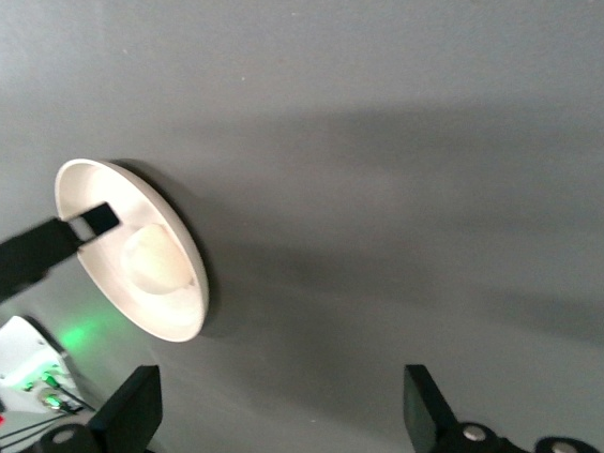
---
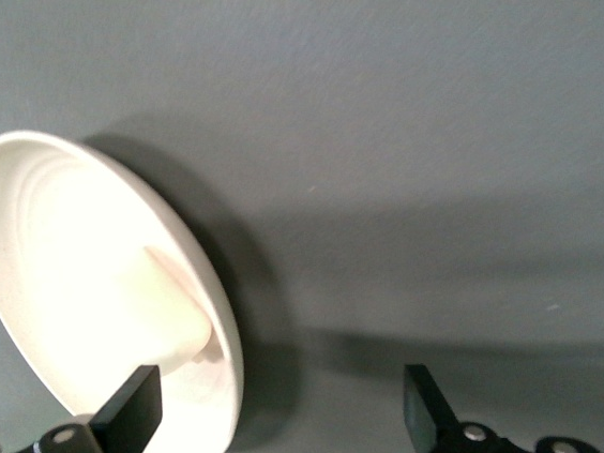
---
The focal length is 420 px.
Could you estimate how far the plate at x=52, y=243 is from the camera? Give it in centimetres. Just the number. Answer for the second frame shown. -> 24.4
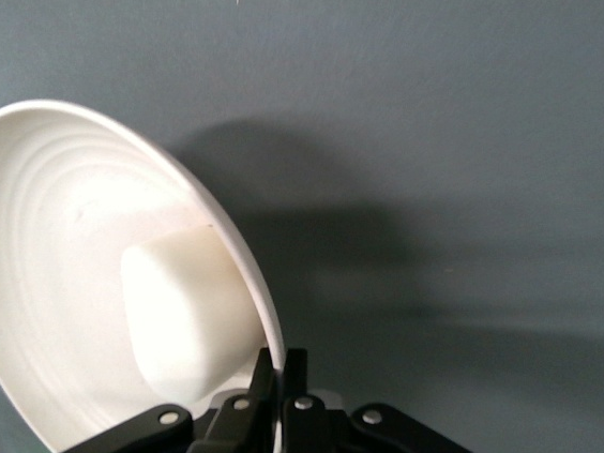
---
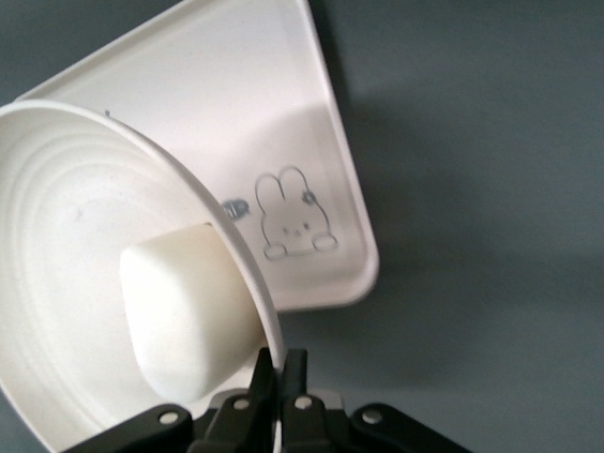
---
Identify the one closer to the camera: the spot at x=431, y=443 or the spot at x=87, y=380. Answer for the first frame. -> spot at x=431, y=443
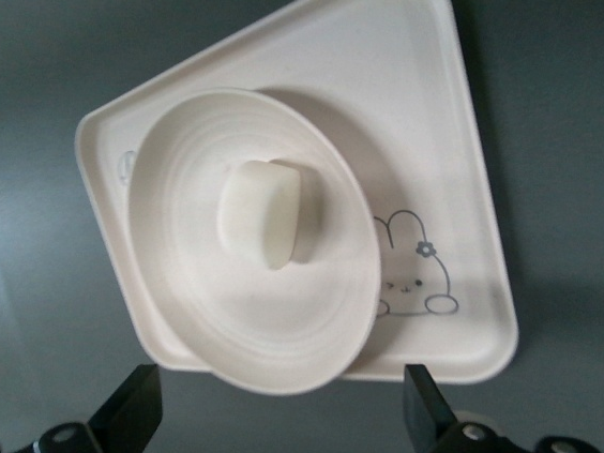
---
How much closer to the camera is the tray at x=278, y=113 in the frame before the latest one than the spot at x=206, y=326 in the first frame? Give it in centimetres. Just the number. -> 15.3
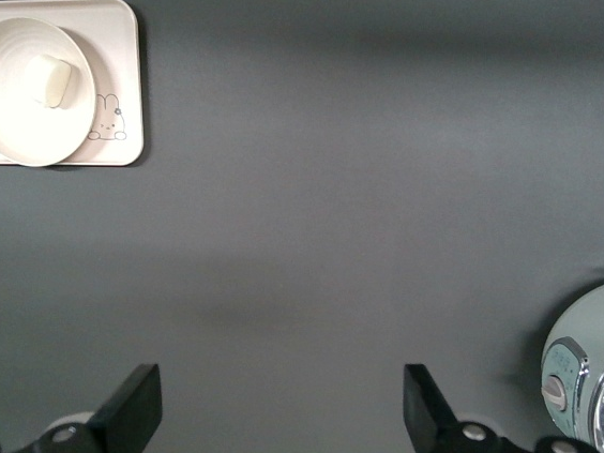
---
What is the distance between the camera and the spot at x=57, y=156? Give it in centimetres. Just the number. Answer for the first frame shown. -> 42.4
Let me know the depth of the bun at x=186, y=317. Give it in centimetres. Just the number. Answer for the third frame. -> 15.1
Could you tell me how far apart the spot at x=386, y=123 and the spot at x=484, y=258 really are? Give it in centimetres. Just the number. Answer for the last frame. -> 22.2
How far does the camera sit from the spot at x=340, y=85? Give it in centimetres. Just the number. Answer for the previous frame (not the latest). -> 22.7
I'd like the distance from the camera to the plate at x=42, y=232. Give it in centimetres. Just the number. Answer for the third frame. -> 20.5
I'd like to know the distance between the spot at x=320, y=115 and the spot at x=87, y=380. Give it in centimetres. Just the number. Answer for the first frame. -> 75.5
